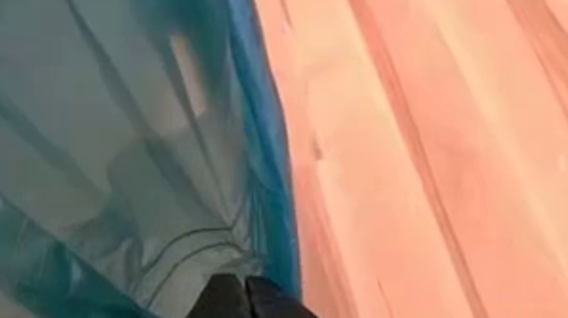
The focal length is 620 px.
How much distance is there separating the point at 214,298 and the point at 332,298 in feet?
0.722

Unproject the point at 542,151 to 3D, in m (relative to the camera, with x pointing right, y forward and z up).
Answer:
(0.129, 0.334, 0.003)

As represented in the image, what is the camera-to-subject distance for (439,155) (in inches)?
13.56

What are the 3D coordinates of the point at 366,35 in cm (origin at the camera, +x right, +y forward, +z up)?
(5.1, 41.1, 7.8)

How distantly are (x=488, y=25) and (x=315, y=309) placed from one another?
207 millimetres

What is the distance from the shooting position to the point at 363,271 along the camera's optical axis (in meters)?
0.310

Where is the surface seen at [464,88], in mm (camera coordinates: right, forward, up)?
(99, 369, 39)

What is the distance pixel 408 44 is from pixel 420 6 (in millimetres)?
34

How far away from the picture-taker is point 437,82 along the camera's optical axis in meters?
0.376

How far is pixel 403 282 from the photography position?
303 mm

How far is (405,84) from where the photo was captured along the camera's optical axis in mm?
380

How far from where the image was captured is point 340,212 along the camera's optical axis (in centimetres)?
33.3

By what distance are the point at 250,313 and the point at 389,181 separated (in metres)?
0.260

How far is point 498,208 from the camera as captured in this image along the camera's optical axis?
319 mm

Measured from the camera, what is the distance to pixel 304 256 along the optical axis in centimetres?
32.1

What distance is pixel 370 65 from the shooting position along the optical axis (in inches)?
15.51
